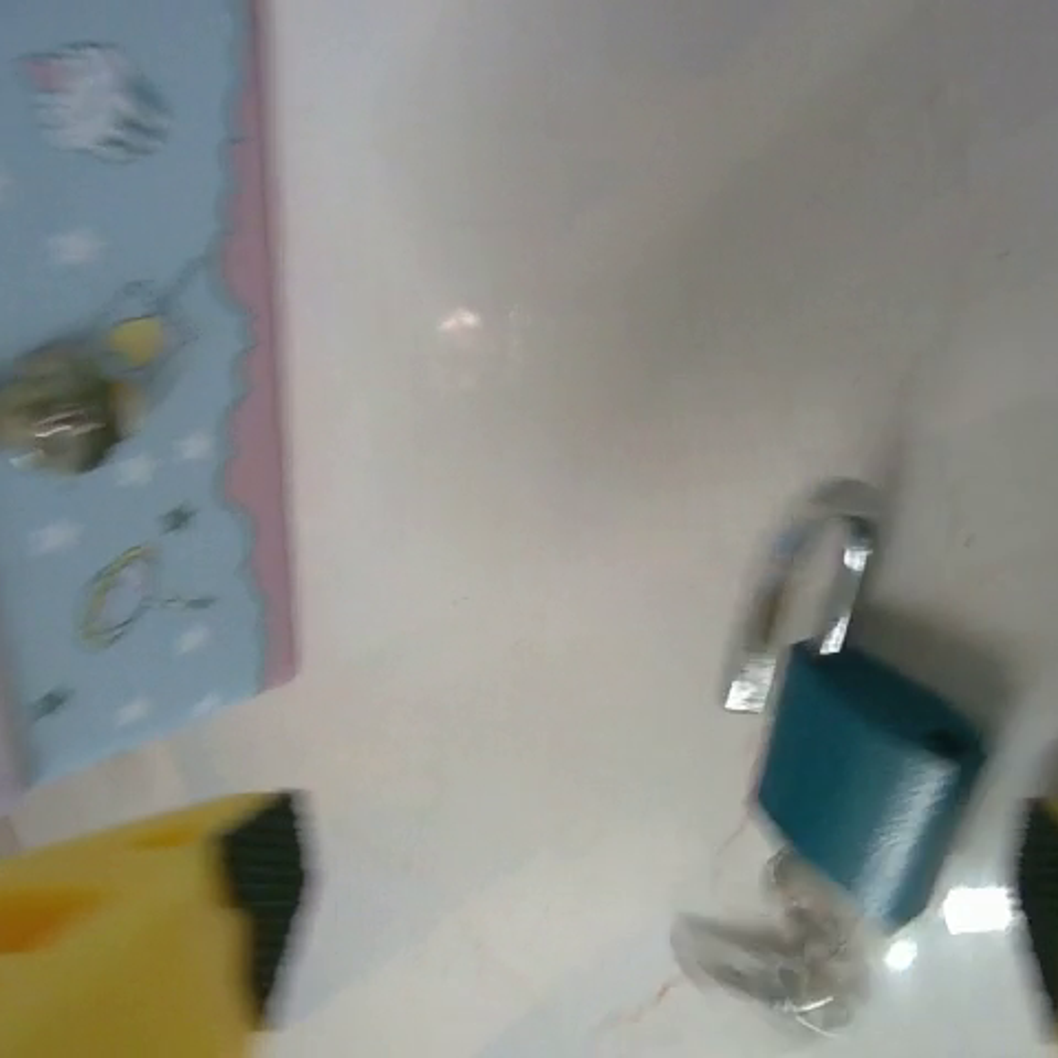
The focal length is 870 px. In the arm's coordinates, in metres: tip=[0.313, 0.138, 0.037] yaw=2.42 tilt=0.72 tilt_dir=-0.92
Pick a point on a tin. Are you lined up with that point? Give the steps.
Tin: pixel (65, 415)
Where the gripper would land, going straight down: (760, 762)
Gap right in the image ≈ -0.128 m
Gap up in the image ≈ 0.032 m
Image right, in the arm's axes = (cos(yaw), sin(yaw)) = (cos(2.42), sin(2.42)) = (-0.751, 0.661)
Image up, in the arm's axes = (-sin(yaw), cos(yaw)) = (-0.661, -0.751)
Move = gap right * image right + gap up * image up = -0.128 * (-0.751, 0.661) + 0.032 * (-0.661, -0.751) = (0.075, -0.109) m
New position = tip + move = (0.313, 0.138) + (0.075, -0.109) = (0.388, 0.029) m
Distance to move = sqrt(0.075^2 + (-0.109)^2) = 0.132 m
Lined up (within 0.02 m)? 0.132 >= 0.02, so no
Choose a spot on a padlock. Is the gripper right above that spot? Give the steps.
Padlock: pixel (862, 761)
Where the gripper would land, going straight down: (760, 762)
Gap right in the image ≈ 0.014 m
Gap up in the image ≈ 0.007 m
Image right, in the arm's axes = (cos(yaw), sin(yaw)) = (cos(2.42), sin(2.42)) = (-0.751, 0.661)
Image up, in the arm's axes = (-sin(yaw), cos(yaw)) = (-0.661, -0.751)
Move = gap right * image right + gap up * image up = 0.014 * (-0.751, 0.661) + 0.007 * (-0.661, -0.751) = (-0.015, 0.004) m
New position = tip + move = (0.313, 0.138) + (-0.015, 0.004) = (0.298, 0.142) m
Distance to move = sqrt((-0.015)^2 + 0.004^2) = 0.016 m
Lined up (within 0.02 m)? 0.016 < 0.02, so yes
